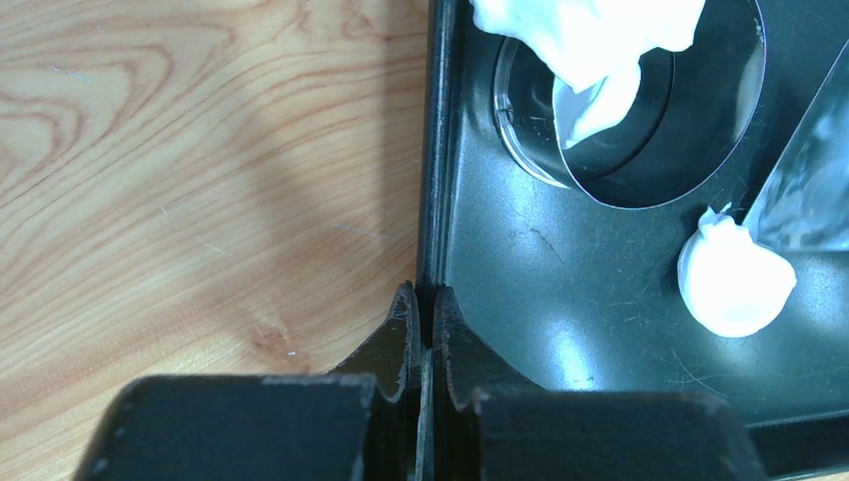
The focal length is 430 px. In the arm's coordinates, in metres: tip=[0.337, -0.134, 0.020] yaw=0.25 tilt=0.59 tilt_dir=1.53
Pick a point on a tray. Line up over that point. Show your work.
Tray: pixel (556, 263)
Going straight down, the gripper lands at: (422, 281)
Gap right in the picture ≈ 0.054 m
Gap up in the picture ≈ 0.003 m
Picture right, in the arm's axes = (cos(yaw), sin(yaw)) = (cos(0.25), sin(0.25)) = (0.969, 0.247)
Picture up, in the arm's axes = (-sin(yaw), cos(yaw)) = (-0.247, 0.969)
Move = gap right × picture right + gap up × picture up = 0.054 × (0.969, 0.247) + 0.003 × (-0.247, 0.969) = (0.052, 0.016) m
Target = tip + move = (0.337, -0.134) + (0.052, 0.016) = (0.389, -0.118) m
Length of the move = √(0.052² + 0.016²) = 0.054 m
Lined up before the move (within 0.02 m)? 0.054 ≥ 0.02, so no
